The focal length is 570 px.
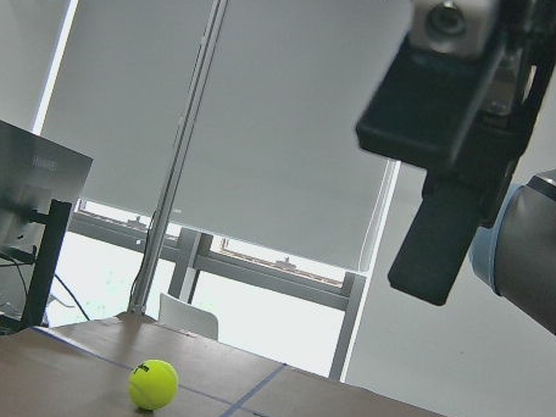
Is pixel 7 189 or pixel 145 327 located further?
pixel 145 327

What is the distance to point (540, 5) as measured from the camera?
0.13 m

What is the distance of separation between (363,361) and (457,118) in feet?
7.66

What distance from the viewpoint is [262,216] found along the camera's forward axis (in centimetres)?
259.3

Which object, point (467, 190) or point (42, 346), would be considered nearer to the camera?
point (467, 190)

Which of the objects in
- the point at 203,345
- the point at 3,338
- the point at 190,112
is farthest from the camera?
the point at 190,112

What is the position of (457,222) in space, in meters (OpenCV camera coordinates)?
(0.066, 0.005, 0.208)

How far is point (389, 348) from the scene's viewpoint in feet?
7.62

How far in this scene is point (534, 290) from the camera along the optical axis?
1.696 feet

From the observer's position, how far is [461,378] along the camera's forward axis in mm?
2256

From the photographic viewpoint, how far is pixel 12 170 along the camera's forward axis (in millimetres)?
1041

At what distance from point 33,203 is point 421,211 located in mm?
1090

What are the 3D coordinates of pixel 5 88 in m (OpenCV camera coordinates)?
(-1.218, -0.537, 2.537)

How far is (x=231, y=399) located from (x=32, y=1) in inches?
90.52

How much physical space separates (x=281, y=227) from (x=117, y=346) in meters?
1.57

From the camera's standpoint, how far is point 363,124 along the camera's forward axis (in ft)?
0.41

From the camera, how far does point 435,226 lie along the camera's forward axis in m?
0.21

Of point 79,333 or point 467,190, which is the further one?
point 79,333

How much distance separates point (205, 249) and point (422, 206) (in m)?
2.67

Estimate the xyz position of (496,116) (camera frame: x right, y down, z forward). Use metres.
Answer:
(0.076, -0.032, 0.195)

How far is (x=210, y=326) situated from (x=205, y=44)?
1.08 m

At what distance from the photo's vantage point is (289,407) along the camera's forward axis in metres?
0.98

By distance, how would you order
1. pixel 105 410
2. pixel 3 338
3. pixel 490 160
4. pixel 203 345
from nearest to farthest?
pixel 490 160 < pixel 105 410 < pixel 3 338 < pixel 203 345
